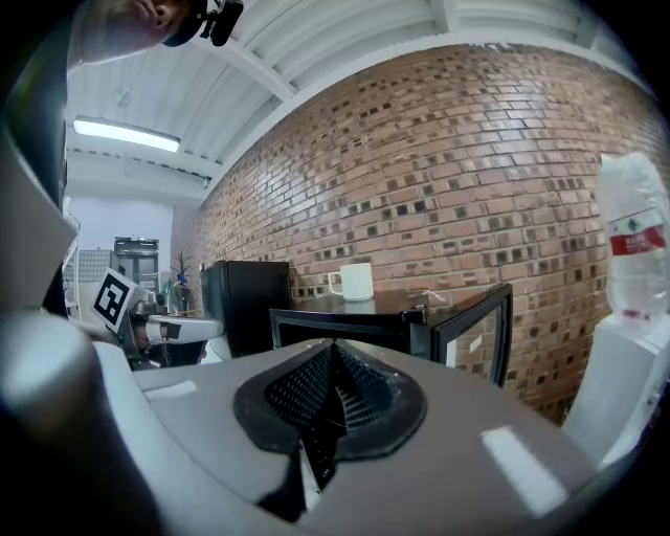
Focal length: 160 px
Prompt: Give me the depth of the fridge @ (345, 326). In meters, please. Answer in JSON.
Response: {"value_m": 0.281}

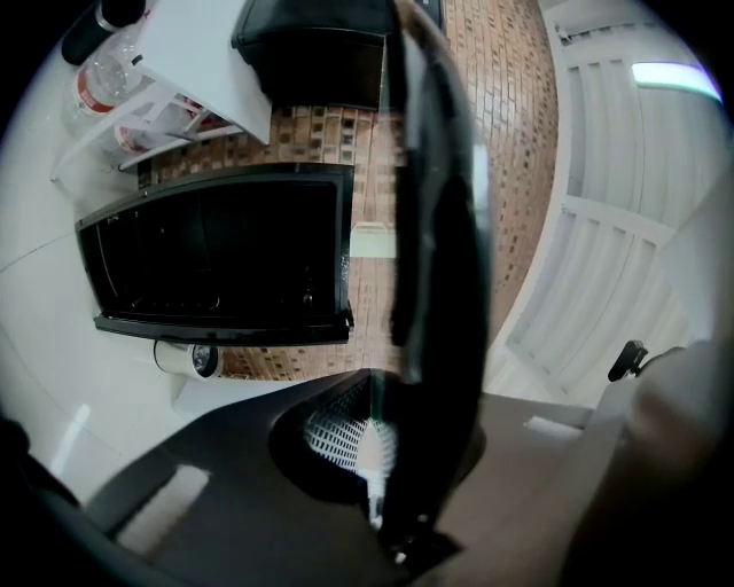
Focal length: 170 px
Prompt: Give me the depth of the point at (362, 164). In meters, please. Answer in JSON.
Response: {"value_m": 0.605}

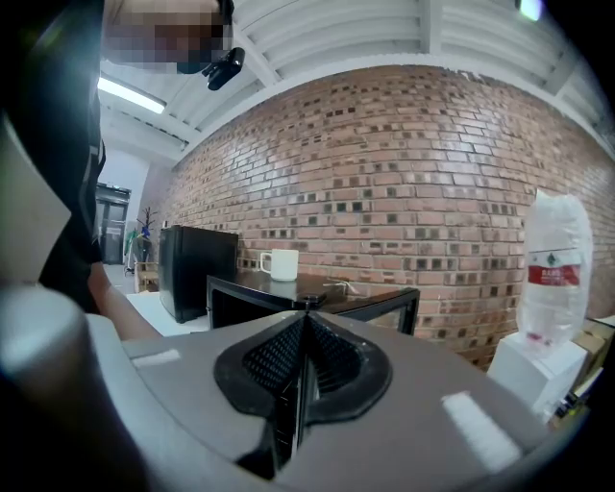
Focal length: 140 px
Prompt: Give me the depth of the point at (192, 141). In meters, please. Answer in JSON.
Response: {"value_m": 1.588}

